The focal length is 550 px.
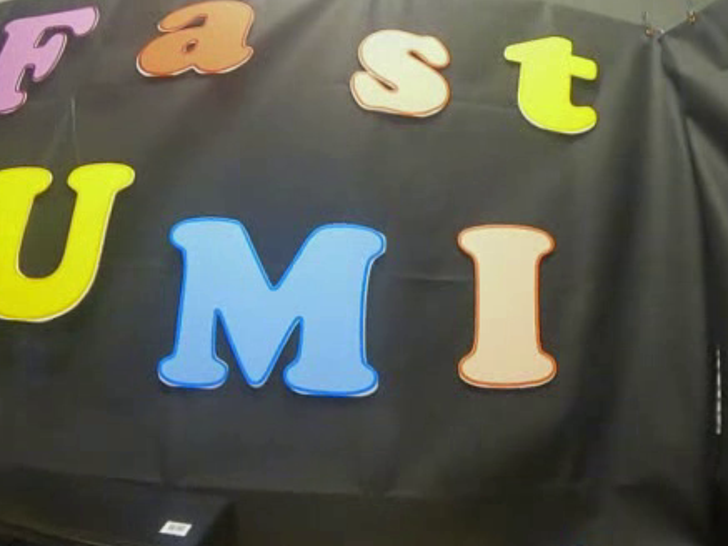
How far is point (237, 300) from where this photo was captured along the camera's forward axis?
845 mm

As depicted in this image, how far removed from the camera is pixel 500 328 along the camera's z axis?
0.853 meters

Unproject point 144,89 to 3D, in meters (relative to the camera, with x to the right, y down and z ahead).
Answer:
(-0.441, -0.424, 0.946)

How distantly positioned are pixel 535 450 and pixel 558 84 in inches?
32.39

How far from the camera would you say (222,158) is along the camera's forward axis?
2.986 ft

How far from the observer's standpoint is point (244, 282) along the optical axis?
33.59 inches

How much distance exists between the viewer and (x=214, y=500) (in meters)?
0.647

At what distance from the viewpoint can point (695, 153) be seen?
0.933m

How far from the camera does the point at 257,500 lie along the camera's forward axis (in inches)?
29.99

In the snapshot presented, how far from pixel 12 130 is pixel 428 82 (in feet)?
2.785

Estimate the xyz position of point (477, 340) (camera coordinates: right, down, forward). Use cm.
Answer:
(18.4, 12.3, 84.6)

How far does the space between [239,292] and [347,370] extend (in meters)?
0.226

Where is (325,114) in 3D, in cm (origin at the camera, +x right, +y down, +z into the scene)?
(-7.6, -33.3, 94.3)

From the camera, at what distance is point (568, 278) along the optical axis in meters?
0.879

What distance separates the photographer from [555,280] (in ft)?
2.877

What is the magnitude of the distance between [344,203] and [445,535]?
25.46 inches

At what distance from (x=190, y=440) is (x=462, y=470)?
44.3 centimetres

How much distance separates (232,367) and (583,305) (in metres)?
0.603
